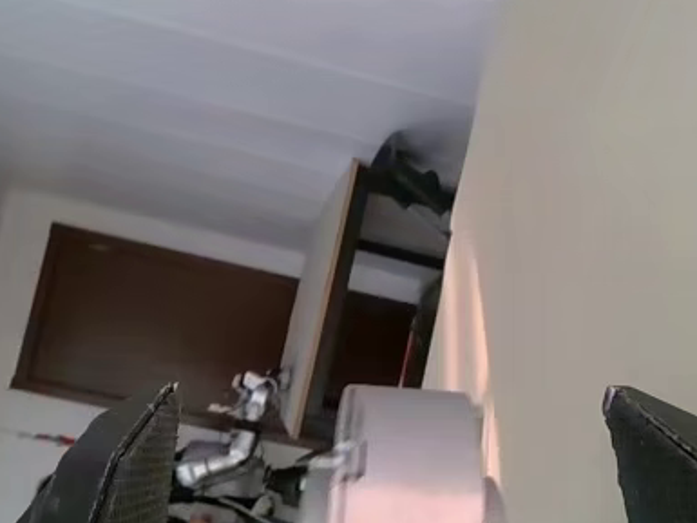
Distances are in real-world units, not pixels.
Operator: What's the length of the vector from the point at (160,496) to the point at (145,453)? No need to be exact. Tell me briefly.
Robot: Somewhere around 1 centimeter.
Operator: What's the distance from my viewpoint to the point at (142,404)? No need to be exact. Tell me briefly.
Robot: About 10 centimeters from the camera.
Operator: The point at (152,395) is how far from the camera? No need to be exact. Tell me briefly.
Robot: Depth: 10 centimeters.
